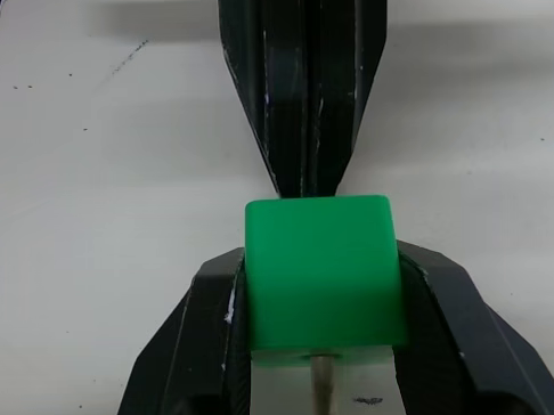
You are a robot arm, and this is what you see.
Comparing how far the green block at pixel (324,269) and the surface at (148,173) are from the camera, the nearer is the green block at pixel (324,269).
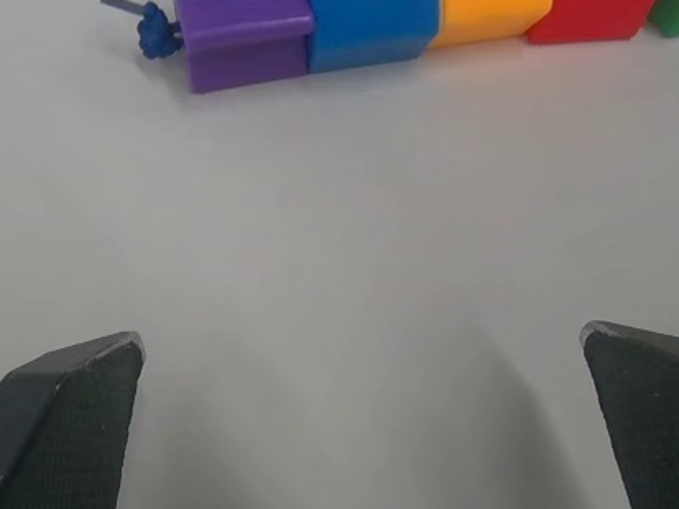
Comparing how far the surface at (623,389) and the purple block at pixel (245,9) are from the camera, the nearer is the surface at (623,389).
